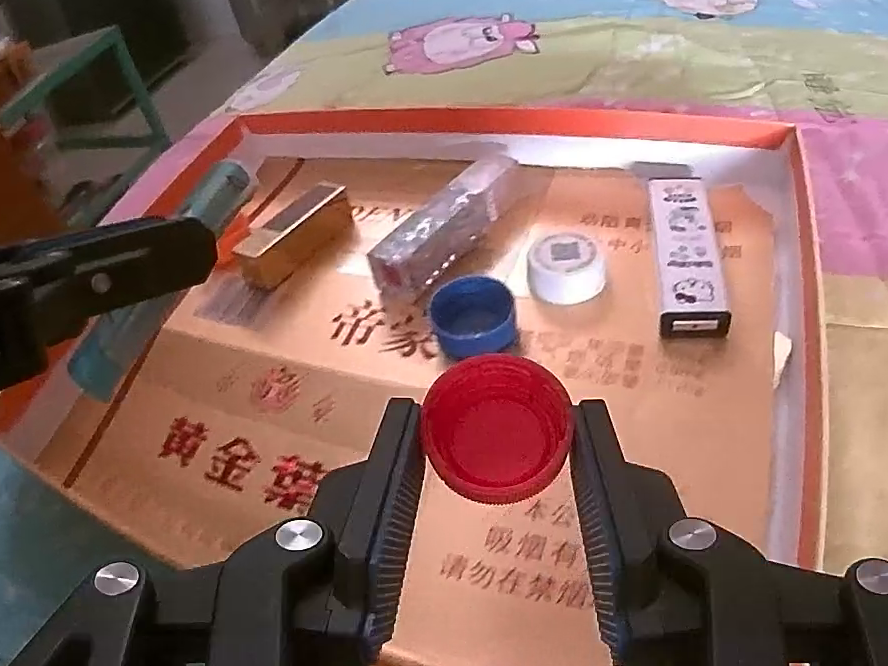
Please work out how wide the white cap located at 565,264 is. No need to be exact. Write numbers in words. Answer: Three centimetres.
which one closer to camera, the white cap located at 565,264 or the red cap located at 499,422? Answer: The red cap.
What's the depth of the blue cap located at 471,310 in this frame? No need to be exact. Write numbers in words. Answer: Twenty-two centimetres.
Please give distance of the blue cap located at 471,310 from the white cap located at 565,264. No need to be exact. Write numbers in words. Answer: Four centimetres.
